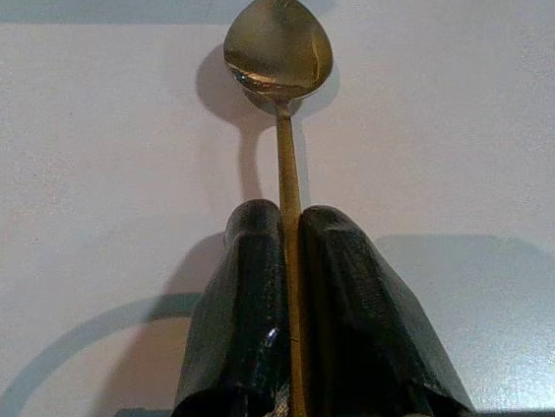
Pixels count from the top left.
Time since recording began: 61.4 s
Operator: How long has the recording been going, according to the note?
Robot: 61.4 seconds
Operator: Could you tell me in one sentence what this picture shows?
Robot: Two dark gripper fingers hold the handle of a gold-coloured spoon over a pale surface with grey-blue shapes on it.
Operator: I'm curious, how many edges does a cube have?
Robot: 12 edges
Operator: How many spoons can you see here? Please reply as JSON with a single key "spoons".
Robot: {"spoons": 1}
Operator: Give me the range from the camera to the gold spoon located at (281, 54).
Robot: About 13.2 centimetres
